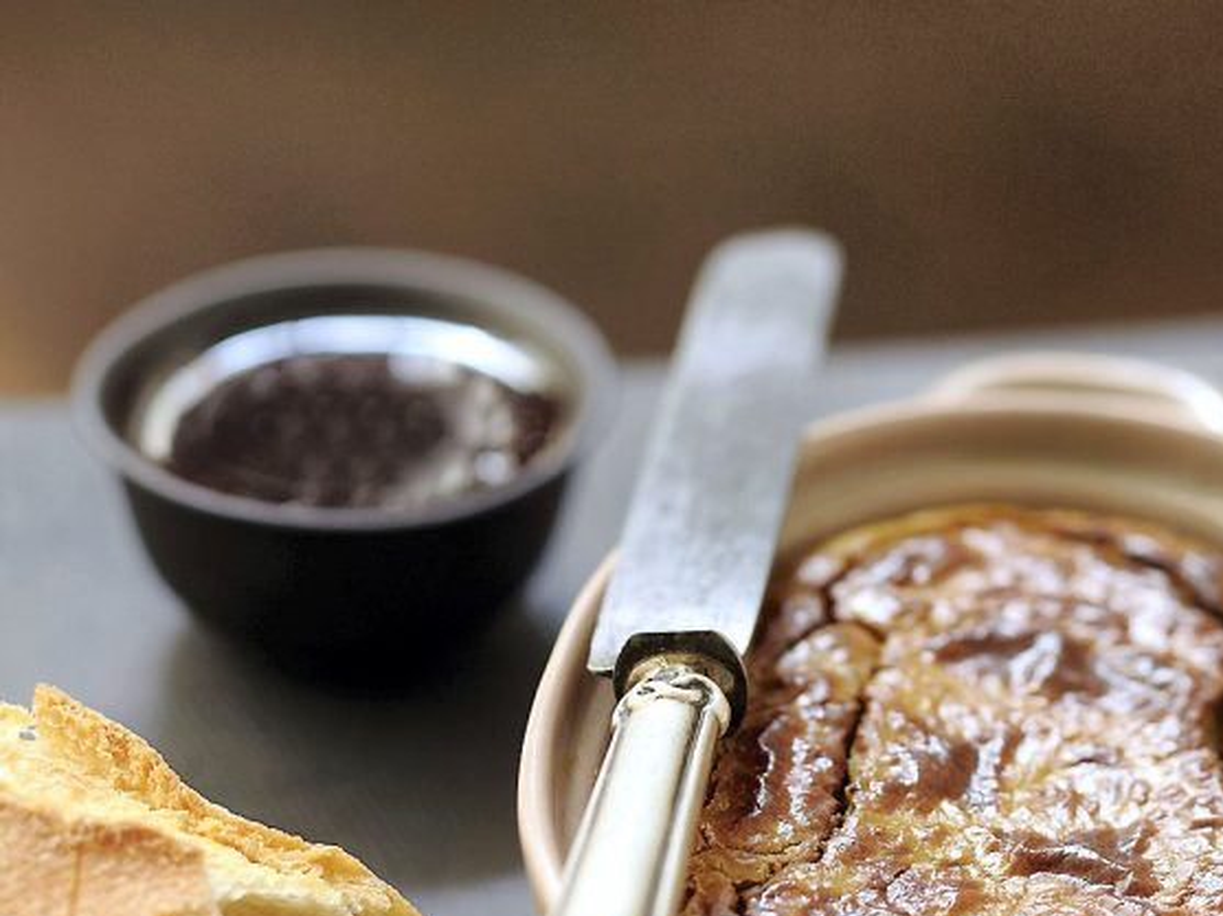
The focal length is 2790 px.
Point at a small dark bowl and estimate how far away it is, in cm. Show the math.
Pixel: (341, 548)
Endpoints: (108, 460), (582, 447)
Apparent size = sqrt((582 - 108)^2 + (460 - 447)^2) = 474 px
Real size ≈ 6.9 cm
Depth = focal length * real size / apparent size = 2790 * 6.9 / 474 = 40.6 cm
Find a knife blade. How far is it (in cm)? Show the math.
Pixel: (721, 449)
Endpoints: (620, 686), (791, 229)
Apparent size = sqrt((791 - 620)^2 + (686 - 229)^2) = 488 px
Real size ≈ 6.7 cm
Depth = focal length * real size / apparent size = 2790 * 6.7 / 488 = 38.3 cm
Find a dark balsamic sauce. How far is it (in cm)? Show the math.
Pixel: (361, 433)
Endpoints: (172, 438), (558, 420)
Apparent size = sqrt((558 - 172)^2 + (438 - 420)^2) = 386 px
Real size ≈ 5.8 cm
Depth = focal length * real size / apparent size = 2790 * 5.8 / 386 = 41.9 cm
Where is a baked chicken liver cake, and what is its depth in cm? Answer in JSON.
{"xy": [1037, 809], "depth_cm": 34.1}
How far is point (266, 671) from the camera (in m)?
0.421
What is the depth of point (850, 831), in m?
0.336
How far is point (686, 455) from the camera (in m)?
0.381
